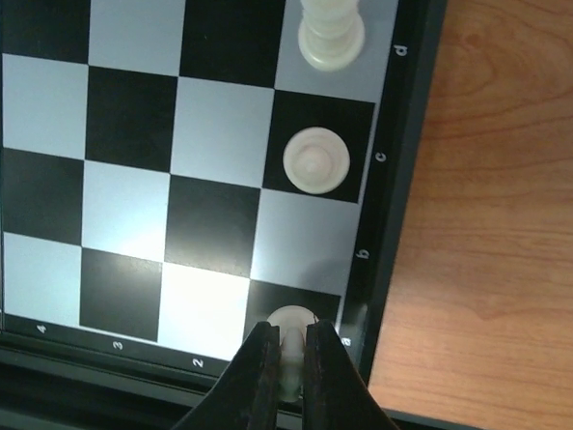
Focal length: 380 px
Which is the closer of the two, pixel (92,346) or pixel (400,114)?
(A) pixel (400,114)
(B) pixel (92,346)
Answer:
(A) pixel (400,114)
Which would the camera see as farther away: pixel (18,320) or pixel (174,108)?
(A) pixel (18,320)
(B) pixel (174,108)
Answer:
(A) pixel (18,320)
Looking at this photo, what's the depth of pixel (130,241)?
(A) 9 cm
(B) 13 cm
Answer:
(B) 13 cm
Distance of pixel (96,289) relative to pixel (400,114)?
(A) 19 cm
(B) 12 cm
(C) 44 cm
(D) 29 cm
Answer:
(B) 12 cm
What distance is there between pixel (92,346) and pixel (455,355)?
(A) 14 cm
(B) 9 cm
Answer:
(A) 14 cm
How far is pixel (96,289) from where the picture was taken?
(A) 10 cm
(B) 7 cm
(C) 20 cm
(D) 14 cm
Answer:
(D) 14 cm
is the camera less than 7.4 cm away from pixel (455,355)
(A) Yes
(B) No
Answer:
(B) No
